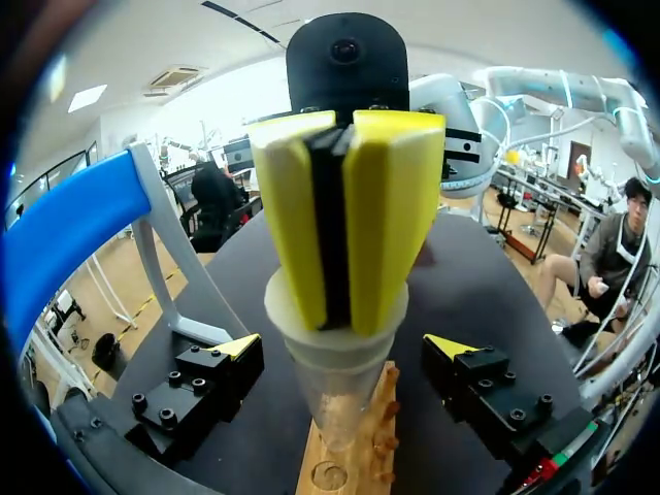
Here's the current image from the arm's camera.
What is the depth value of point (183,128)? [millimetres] 2906
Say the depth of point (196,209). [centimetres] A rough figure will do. 112
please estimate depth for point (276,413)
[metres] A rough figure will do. 0.19
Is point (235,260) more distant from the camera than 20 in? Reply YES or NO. NO
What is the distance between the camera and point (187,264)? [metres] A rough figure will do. 0.18
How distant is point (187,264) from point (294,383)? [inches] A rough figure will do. 7
